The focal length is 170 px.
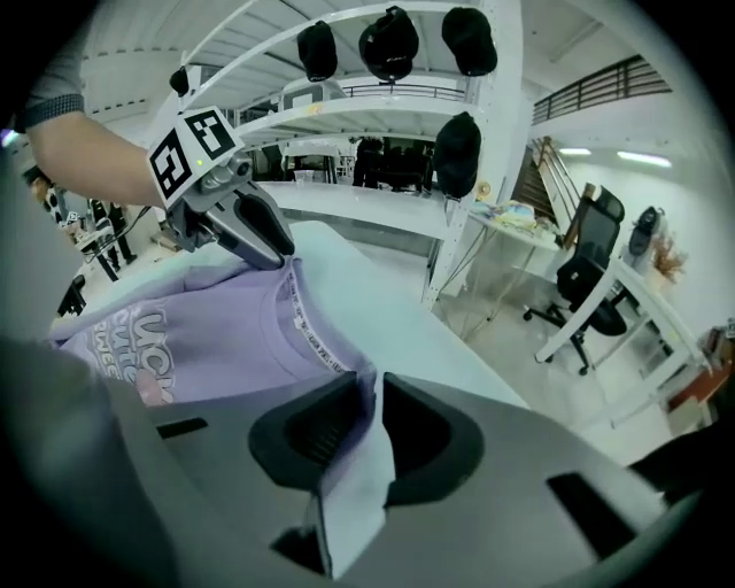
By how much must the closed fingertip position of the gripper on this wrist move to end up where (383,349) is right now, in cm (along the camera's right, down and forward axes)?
(1.9, -0.2, 3.6)

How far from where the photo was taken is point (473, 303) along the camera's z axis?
1201 millimetres

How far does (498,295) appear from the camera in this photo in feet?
4.102

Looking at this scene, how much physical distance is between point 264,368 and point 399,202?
3.030ft

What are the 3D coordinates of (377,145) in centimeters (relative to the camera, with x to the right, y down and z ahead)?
(9.1, -161.9, 160.7)

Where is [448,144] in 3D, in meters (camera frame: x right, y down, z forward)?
(0.222, -0.408, 0.374)

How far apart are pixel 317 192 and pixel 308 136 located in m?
0.602

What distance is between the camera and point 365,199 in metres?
0.831

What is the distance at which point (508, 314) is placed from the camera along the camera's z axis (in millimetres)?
1130

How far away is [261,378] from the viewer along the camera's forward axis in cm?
11.8

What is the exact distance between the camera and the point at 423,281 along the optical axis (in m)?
1.055

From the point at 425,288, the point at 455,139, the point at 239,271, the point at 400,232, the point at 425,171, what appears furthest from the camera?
the point at 425,171

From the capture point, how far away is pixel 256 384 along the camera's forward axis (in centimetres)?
11.5

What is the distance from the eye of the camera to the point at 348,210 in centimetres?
70.5

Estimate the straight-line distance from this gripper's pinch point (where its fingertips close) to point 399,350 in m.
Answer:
0.048

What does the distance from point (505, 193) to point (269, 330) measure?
3310 mm

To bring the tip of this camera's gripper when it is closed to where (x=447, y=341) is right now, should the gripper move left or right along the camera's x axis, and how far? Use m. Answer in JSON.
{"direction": "right", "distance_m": 0.080}

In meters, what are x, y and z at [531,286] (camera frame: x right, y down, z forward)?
(1.314, -0.028, 1.104)

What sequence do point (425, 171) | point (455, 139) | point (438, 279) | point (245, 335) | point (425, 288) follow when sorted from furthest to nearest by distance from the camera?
point (425, 171)
point (425, 288)
point (438, 279)
point (455, 139)
point (245, 335)

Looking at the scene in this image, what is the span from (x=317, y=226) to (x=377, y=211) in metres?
0.397

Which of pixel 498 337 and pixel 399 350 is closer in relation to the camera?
pixel 399 350

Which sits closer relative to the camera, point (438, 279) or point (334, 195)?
point (438, 279)

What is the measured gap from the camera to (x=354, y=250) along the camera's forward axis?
0.275 m

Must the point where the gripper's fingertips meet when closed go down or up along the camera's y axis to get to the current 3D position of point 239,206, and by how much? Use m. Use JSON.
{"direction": "up", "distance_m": 0.147}

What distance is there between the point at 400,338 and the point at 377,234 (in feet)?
4.288

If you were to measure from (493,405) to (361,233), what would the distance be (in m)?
1.452

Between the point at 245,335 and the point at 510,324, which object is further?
the point at 510,324
